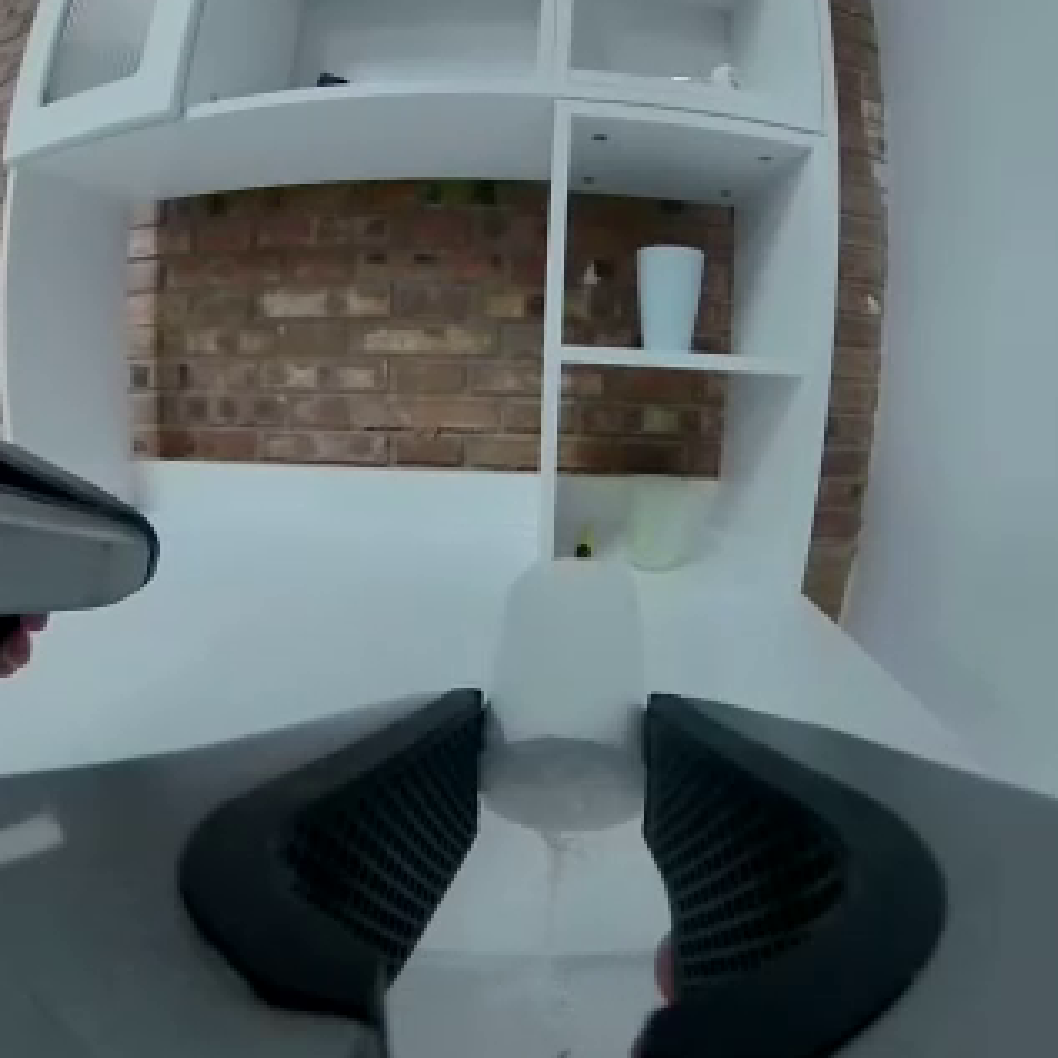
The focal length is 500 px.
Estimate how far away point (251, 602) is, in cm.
45.6
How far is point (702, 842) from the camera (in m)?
0.08
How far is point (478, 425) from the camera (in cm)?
80.7
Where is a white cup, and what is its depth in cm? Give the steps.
Position in the image: (665, 298)
Opposite edges: (670, 245), (670, 355)
Size in the image = 355 - 245 = 110 px
Physical size ~ 12.6 cm
Distance = focal length * physical size / size in the image = 500 * 12.6 / 110 = 57.3 cm
